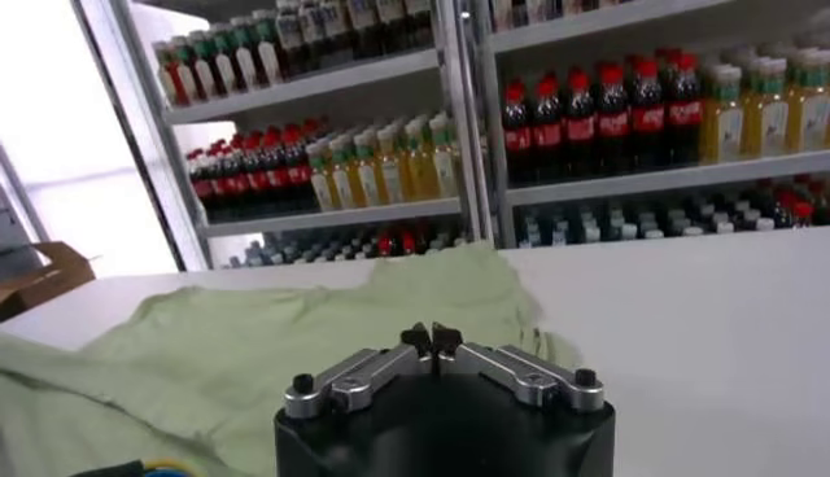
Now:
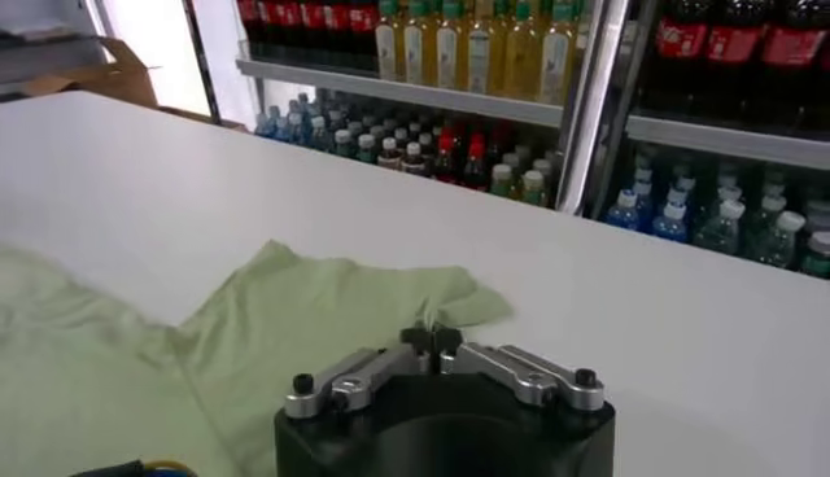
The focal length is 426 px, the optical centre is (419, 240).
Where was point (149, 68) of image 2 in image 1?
[90, 259]
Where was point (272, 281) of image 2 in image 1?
[322, 322]
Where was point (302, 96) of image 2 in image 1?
[254, 243]
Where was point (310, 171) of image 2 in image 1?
[313, 271]
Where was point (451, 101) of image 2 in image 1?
[379, 214]
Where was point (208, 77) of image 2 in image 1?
[175, 247]
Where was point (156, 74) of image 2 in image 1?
[97, 263]
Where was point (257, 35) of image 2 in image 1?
[212, 205]
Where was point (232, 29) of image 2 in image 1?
[171, 206]
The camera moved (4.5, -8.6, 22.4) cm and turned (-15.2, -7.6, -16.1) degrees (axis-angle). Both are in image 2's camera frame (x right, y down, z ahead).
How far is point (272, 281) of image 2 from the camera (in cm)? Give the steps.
Match in image 1: (322, 322)
Lens distortion: small
With the camera's turn undone = (322, 322) rotated by (15.2, 7.6, 16.1) degrees = (378, 187)
Disparity in x = 378 − 272 = 106 px
Pixels from centre = 378 − 419 = -41 px
Depth = (focal length × move right − pixels from centre × move ahead) ÷ disparity = (426 × 4.5 − (-41) × 22.4) ÷ 106 = (1917 − (-918.4)) ÷ 106 = 2835.4 ÷ 106 = 26.7 cm
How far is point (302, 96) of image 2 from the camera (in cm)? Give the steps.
Match in image 1: (254, 243)
Lens distortion: small
With the camera's turn undone = (254, 243) rotated by (15.2, 7.6, 16.1) degrees = (331, 92)
Disparity in x = 331 − 302 = 29 px
Pixels from centre = 331 − 419 = -88 px
Depth = (focal length × move right − pixels from centre × move ahead) ÷ disparity = (426 × 4.5 − (-88) × 22.4) ÷ 29 = (1917 − (-1971.2)) ÷ 29 = 3888.2 ÷ 29 = 134.1 cm
